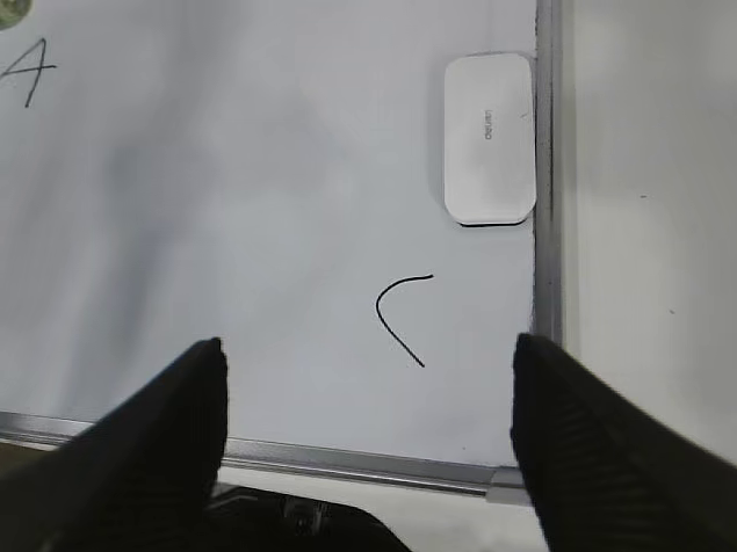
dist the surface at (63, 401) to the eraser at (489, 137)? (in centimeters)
36.7 cm
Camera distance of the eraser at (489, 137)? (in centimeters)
38.8 cm
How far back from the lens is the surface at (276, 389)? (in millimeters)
402 mm
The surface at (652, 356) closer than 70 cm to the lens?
yes
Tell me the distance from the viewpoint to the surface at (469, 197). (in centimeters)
38.1 cm
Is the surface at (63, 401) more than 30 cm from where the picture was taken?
yes
